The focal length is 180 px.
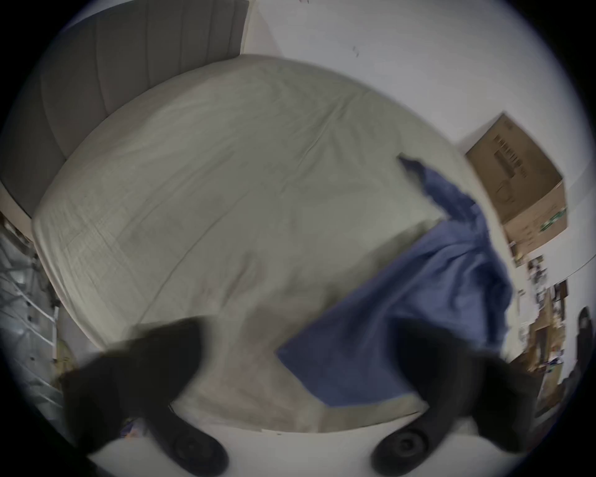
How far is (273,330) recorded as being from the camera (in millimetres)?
129

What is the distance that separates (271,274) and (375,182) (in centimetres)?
19.4

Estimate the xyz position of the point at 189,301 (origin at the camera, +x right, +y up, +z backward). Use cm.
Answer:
(-8.9, -5.1, -12.1)

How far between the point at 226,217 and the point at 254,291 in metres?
0.074

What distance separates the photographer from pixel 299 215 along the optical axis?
177 millimetres

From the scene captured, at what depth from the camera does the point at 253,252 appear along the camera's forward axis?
151 mm

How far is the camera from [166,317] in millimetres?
109

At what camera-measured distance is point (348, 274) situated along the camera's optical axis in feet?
0.532

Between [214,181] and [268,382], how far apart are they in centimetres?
19.8

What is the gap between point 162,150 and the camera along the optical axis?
17.2cm

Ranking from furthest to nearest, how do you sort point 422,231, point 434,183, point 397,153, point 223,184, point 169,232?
point 397,153 → point 434,183 → point 422,231 → point 223,184 → point 169,232

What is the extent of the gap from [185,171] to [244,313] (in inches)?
6.60

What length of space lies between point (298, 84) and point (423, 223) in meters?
0.449

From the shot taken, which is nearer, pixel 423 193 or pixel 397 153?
pixel 423 193

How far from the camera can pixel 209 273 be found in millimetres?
134

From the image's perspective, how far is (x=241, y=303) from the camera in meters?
0.131

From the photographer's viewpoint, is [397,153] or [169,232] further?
[397,153]

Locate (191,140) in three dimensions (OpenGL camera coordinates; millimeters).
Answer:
(-146, 135, -188)

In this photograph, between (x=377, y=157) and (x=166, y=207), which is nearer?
(x=166, y=207)

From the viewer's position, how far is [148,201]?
0.142 meters

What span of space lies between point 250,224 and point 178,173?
0.369 ft

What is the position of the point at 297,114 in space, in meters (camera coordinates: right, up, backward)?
(-0.002, 0.223, -0.265)

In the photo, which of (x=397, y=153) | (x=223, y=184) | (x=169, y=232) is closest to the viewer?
(x=169, y=232)
